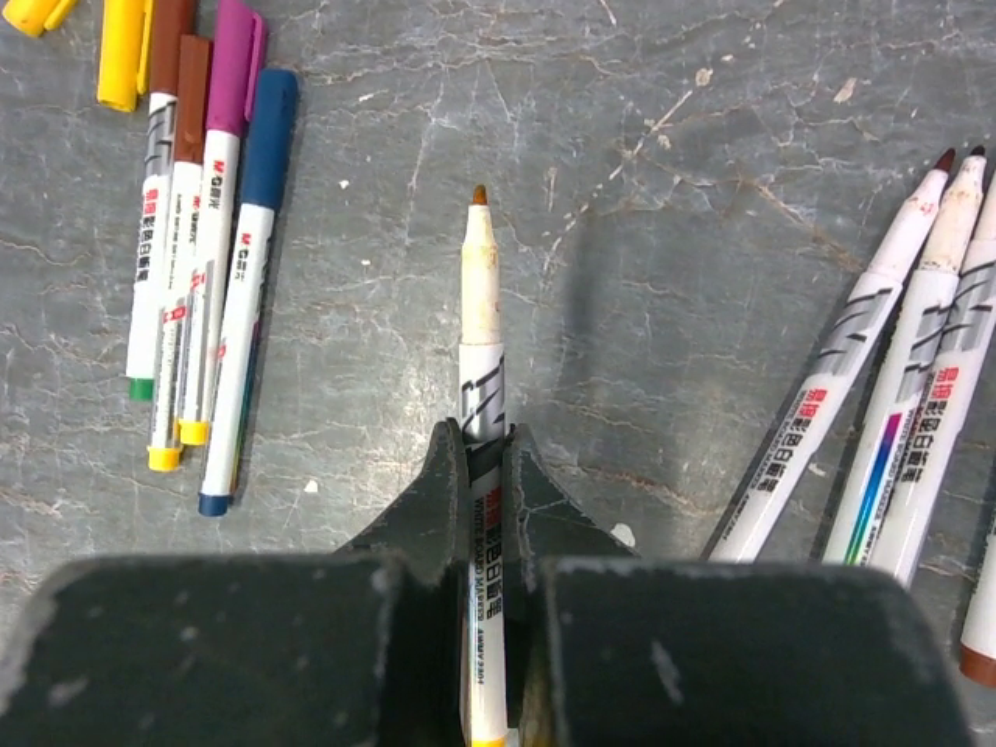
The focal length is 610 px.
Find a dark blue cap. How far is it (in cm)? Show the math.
Pixel: (268, 147)
Endpoints: (259, 205), (280, 70)
Size in pixels = √((280 - 259)² + (205 - 70)²) = 137 px
Real size ≈ 4.1 cm
Distance from the camera = focal length · real size / size in pixels = 610 · 4.1 / 137 = 18.3 cm
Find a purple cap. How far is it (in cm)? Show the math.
Pixel: (240, 30)
Endpoints: (213, 66), (258, 70)
Size in pixels = √((258 - 213)² + (70 - 66)²) = 45 px
Real size ≈ 1.3 cm
Distance from the camera = focal length · real size / size in pixels = 610 · 1.3 / 45 = 17.6 cm
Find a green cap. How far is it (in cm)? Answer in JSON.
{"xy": [140, 389], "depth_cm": 19.9}
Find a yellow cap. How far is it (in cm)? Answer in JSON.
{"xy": [122, 81], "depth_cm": 19.9}
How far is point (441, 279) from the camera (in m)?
0.18
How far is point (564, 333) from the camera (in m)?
0.18
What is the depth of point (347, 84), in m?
0.19
